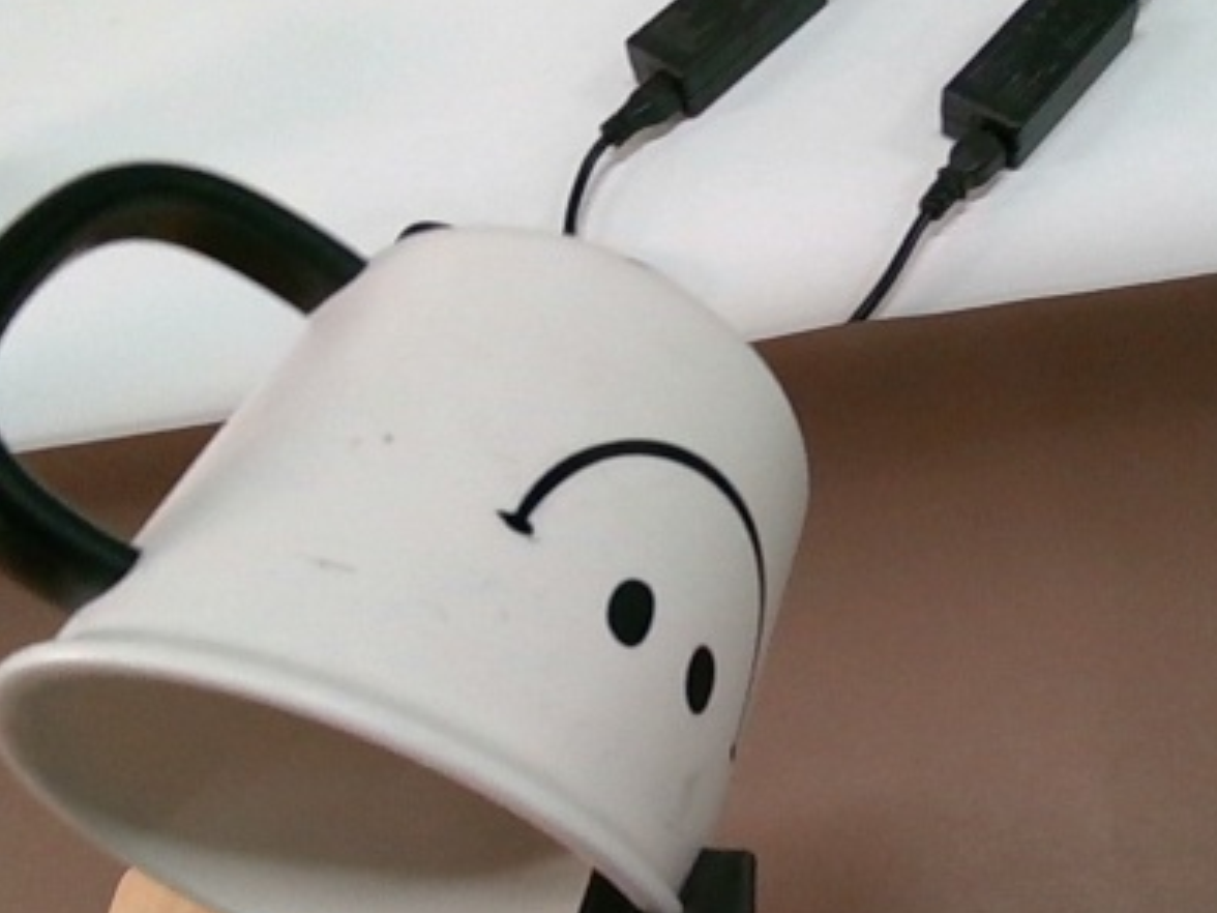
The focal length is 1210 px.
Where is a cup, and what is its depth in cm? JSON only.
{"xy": [414, 666], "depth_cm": 12.0}
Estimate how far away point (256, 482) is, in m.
0.133
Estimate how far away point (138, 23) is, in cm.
70.6
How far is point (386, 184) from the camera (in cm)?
62.1
